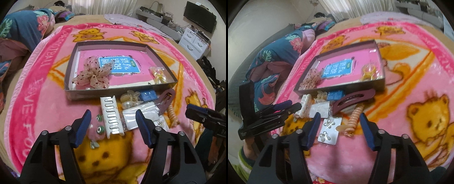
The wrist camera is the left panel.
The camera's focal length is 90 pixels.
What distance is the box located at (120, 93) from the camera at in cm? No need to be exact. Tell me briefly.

Approximately 18 cm.

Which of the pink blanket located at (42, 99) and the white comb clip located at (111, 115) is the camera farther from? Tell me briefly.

That would be the pink blanket.

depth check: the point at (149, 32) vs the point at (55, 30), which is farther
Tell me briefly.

The point at (149, 32) lies farther out.

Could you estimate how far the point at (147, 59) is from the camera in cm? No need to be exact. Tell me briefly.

It's 32 cm away.

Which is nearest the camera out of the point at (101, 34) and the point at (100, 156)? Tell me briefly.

Pretty sure it's the point at (100, 156).

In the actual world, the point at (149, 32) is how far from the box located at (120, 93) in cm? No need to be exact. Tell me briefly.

Roughly 78 cm.

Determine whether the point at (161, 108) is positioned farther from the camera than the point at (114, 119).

yep

